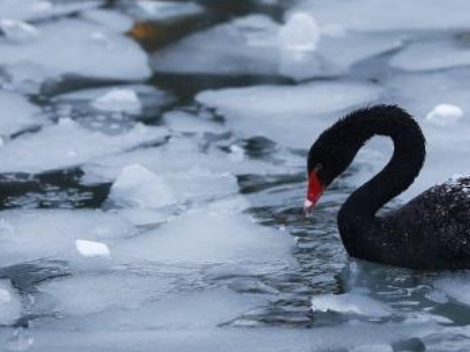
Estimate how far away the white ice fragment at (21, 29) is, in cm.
695.7
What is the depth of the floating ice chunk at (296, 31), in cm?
691.0
